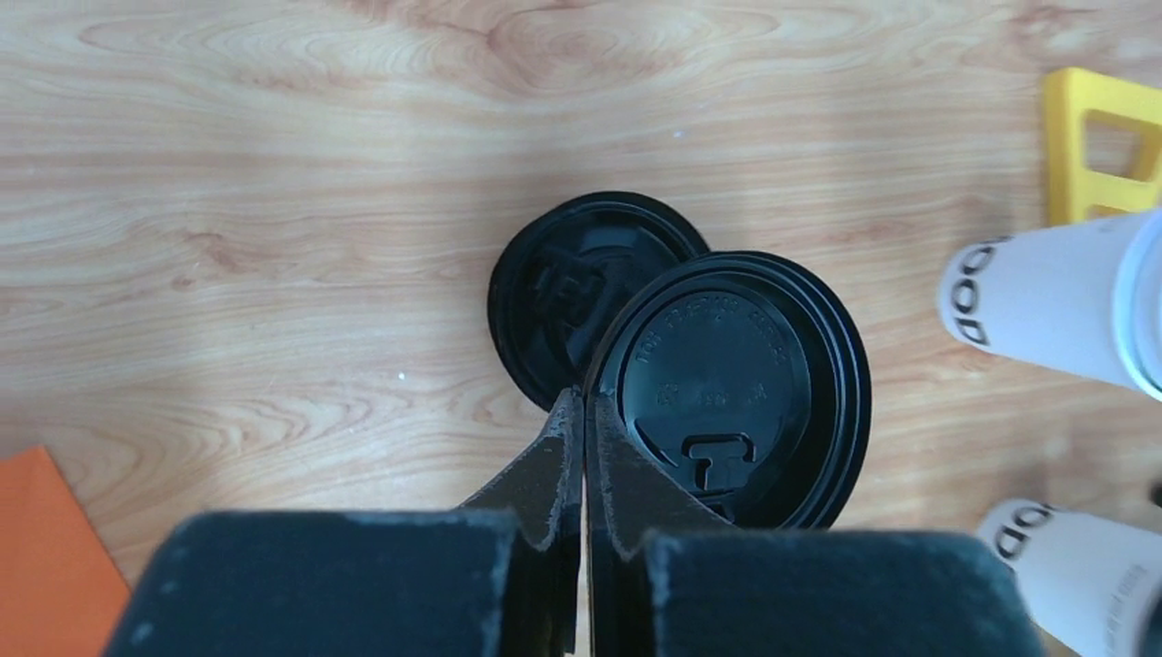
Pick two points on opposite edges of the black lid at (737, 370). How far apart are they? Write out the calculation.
Actual size ≈ 8.1 cm
Edges: (645, 289), (856, 476)
Size in pixels = √((856 - 645)² + (476 - 289)²) = 282 px
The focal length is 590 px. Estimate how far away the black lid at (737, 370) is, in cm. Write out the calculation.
Depth = focal length · actual size / size in pixels = 590 · 8.1 / 282 = 16.9 cm
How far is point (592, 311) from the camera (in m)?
0.22
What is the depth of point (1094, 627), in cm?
28.6
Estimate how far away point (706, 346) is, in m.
0.17
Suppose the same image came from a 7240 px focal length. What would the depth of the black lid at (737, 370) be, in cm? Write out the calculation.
Depth = focal length · actual size / size in pixels = 7240 · 8.1 / 282 = 208.0 cm
